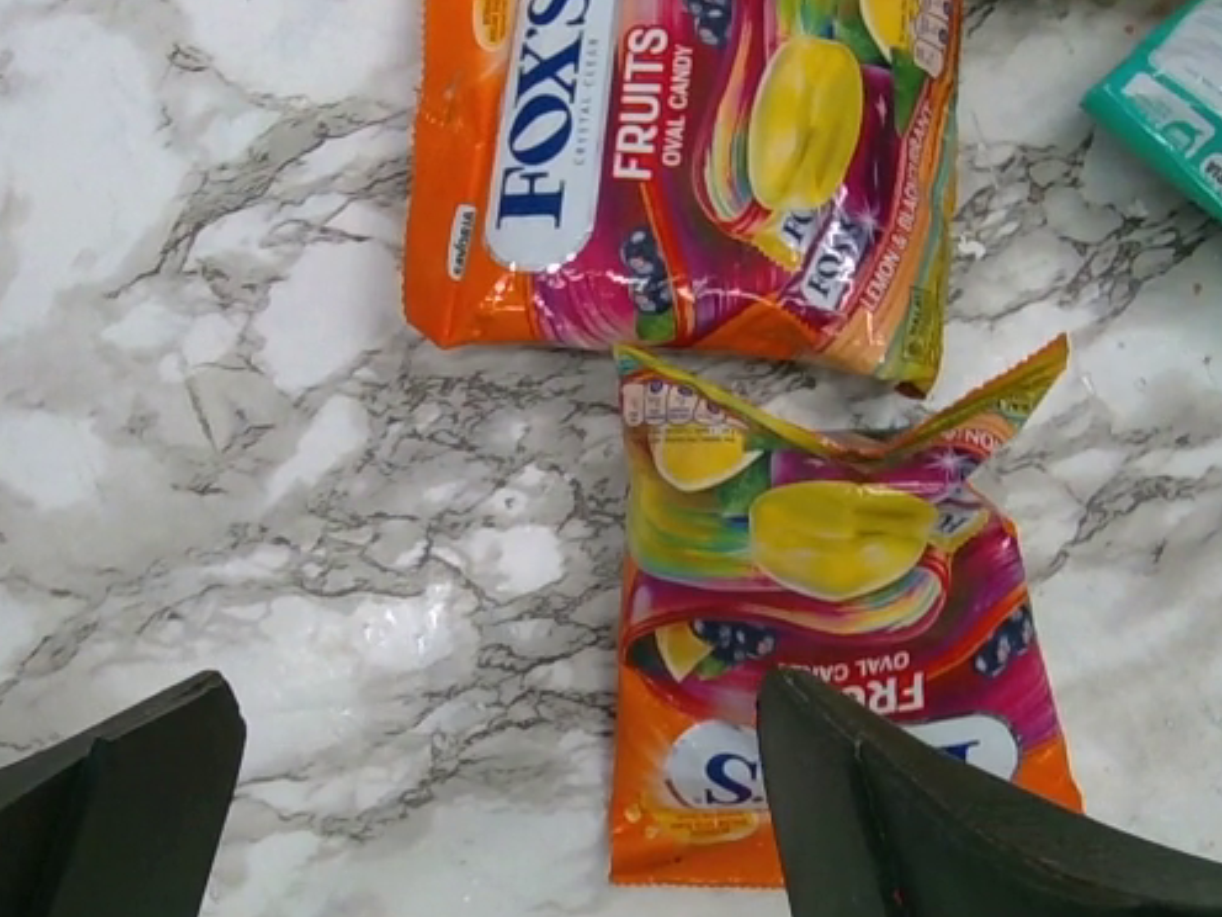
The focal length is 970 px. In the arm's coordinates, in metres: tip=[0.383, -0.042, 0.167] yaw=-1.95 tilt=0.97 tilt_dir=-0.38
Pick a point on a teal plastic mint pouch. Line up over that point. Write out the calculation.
Teal plastic mint pouch: pixel (1215, 99)
Going straight down, the gripper lands at: (517, 676)
Gap right in the picture ≈ 0.204 m
Gap up in the picture ≈ 0.164 m
Picture right, in the arm's axes = (cos(yaw), sin(yaw)) = (cos(-1.95), sin(-1.95)) = (-0.370, -0.929)
Picture up, in the arm's axes = (-sin(yaw), cos(yaw)) = (0.929, -0.370)
Move = gap right × picture right + gap up × picture up = 0.204 × (-0.370, -0.929) + 0.164 × (0.929, -0.370) = (0.077, -0.250) m
Target = tip + move = (0.383, -0.042) + (0.077, -0.250) = (0.460, -0.292) m
Distance to move = √(0.077² + (-0.250)²) = 0.262 m
Lined up to begin with (within 0.02 m)? 0.262 ≥ 0.02, so no
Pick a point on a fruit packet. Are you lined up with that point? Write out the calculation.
Fruit packet: pixel (843, 558)
Going straight down, the gripper lands at: (517, 676)
Gap right in the picture ≈ 0.082 m
Gap up in the picture ≈ 0.028 m
Picture right, in the arm's axes = (cos(yaw), sin(yaw)) = (cos(-1.95), sin(-1.95)) = (-0.370, -0.929)
Picture up, in the arm's axes = (-sin(yaw), cos(yaw)) = (0.929, -0.370)
Move = gap right × picture right + gap up × picture up = 0.082 × (-0.370, -0.929) + 0.028 × (0.929, -0.370) = (-0.004, -0.087) m
Target = tip + move = (0.383, -0.042) + (-0.004, -0.087) = (0.379, -0.129) m
Distance to move = √((-0.004)² + (-0.087)²) = 0.087 m
Lined up (within 0.02 m)? 0.087 ≥ 0.02, so no
